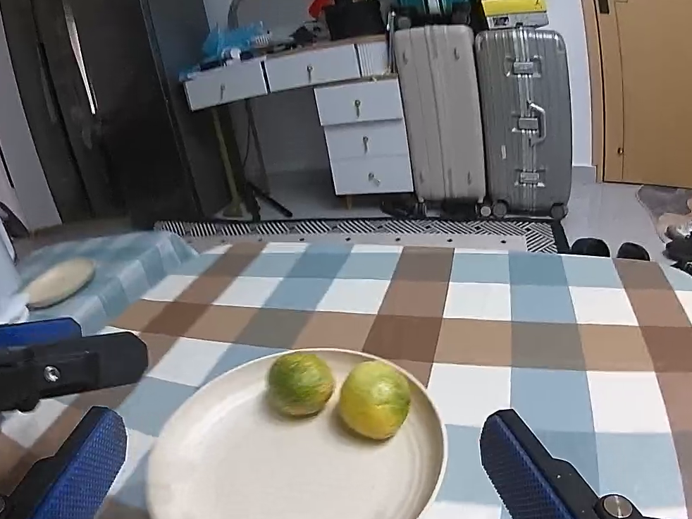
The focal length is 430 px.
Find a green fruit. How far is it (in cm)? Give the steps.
Position in the image: (301, 381)
Edges: (268, 384), (335, 384)
Size in the image = 335 - 268 = 67 px
Physical size ≈ 4.7 cm
Depth = focal length * physical size / size in the image = 430 * 4.7 / 67 = 30.2 cm
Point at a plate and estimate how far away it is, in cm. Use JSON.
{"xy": [257, 498], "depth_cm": 25.4}
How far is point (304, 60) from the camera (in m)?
1.521
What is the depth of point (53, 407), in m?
0.372
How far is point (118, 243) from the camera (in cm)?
103.2
